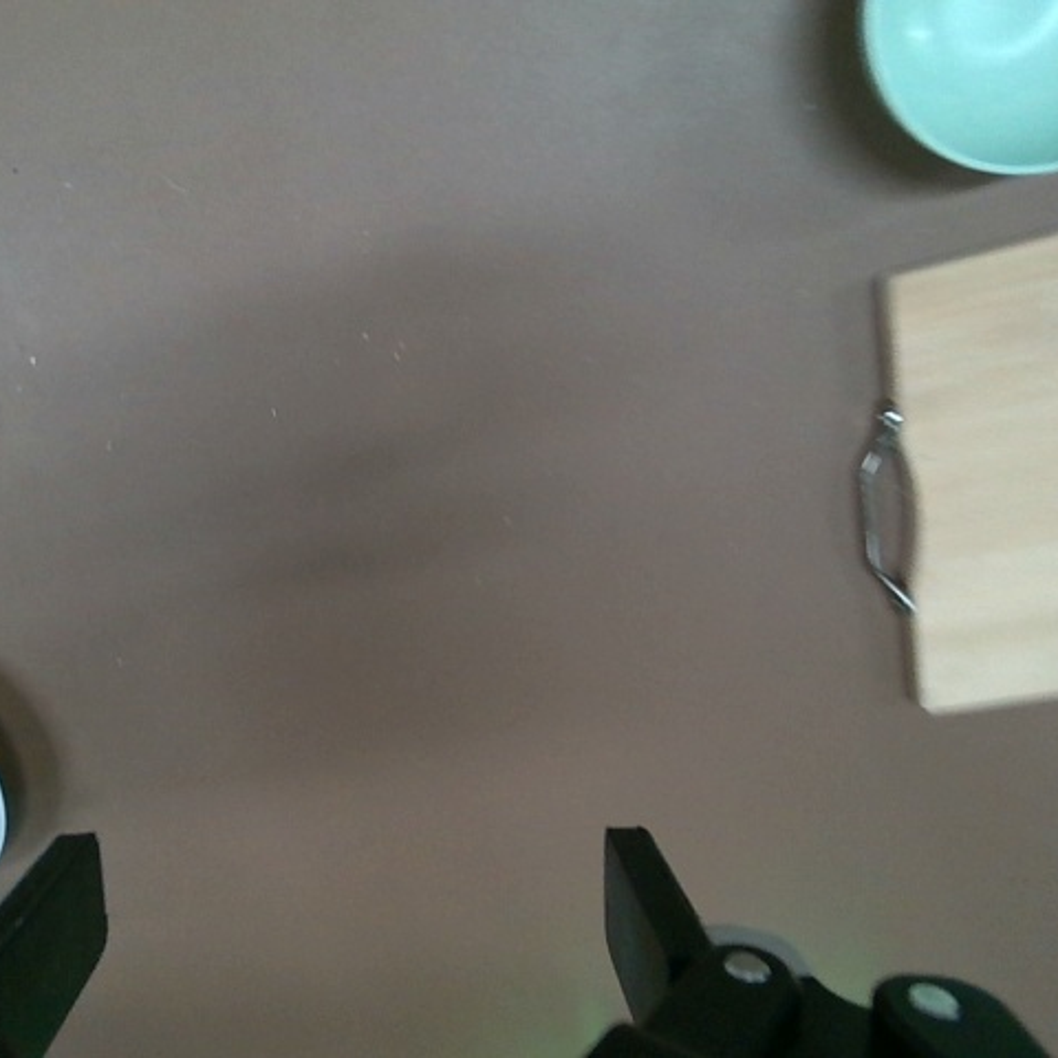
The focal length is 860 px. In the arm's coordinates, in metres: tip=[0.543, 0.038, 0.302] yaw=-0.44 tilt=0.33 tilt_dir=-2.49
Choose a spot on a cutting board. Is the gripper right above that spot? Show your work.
Cutting board: pixel (1003, 331)
Where the gripper would land: (477, 418)
Error right in the image ≈ 0.235 m
Error up in the image ≈ 0.050 m
Image right, in the arm's axes = (cos(yaw), sin(yaw)) = (cos(-0.44), sin(-0.44)) = (0.905, -0.426)
Image up, in the arm's axes = (-sin(yaw), cos(yaw)) = (0.426, 0.905)
Move = error right × image right + error up × image up = 0.235 × (0.905, -0.426) + 0.050 × (0.426, 0.905) = (0.234, -0.055) m
Goal = tip + move = (0.543, 0.038) + (0.234, -0.055) = (0.777, -0.017) m
Length of the move = √(0.234² + (-0.055)²) = 0.240 m
Lined up (within 0.02 m)? 0.240 ≥ 0.02, so no
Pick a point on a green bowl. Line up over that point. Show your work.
Green bowl: pixel (997, 82)
Where the gripper would land: (477, 418)
Error right in the image ≈ 0.208 m
Error up in the image ≈ 0.149 m
Image right, in the arm's axes = (cos(yaw), sin(yaw)) = (cos(-0.44), sin(-0.44)) = (0.905, -0.426)
Image up, in the arm's axes = (-sin(yaw), cos(yaw)) = (0.426, 0.905)
Move = error right × image right + error up × image up = 0.208 × (0.905, -0.426) + 0.149 × (0.426, 0.905) = (0.252, 0.046) m
Goal = tip + move = (0.543, 0.038) + (0.252, 0.046) = (0.795, 0.084) m
Length of the move = √(0.252² + 0.046²) = 0.256 m
Lined up before moving (within 0.02 m)? 0.256 ≥ 0.02, so no
